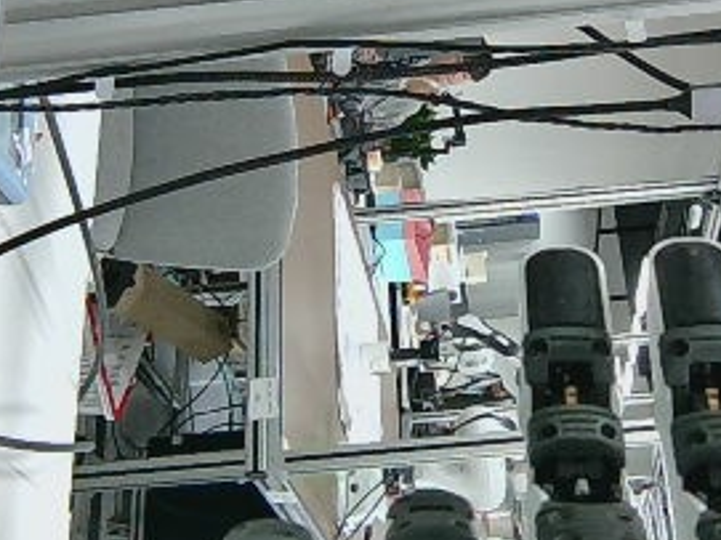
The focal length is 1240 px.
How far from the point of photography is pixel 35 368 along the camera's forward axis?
3.710ft

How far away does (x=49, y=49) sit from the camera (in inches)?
21.32

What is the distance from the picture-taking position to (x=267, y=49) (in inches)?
21.06

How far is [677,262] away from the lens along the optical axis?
22.9 cm

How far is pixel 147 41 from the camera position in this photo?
53.5 cm

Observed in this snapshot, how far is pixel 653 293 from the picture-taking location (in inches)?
9.23

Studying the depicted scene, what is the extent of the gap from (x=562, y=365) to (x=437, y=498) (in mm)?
32

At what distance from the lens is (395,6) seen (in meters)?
0.524

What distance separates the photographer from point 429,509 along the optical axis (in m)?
0.216

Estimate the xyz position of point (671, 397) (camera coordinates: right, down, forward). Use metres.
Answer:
(0.056, 0.023, 0.219)

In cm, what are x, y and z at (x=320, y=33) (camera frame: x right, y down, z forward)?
(-1.7, -10.2, 53.0)

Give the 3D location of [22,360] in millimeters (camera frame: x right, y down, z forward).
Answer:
(-290, 78, 1095)

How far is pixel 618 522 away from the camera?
21.4 centimetres
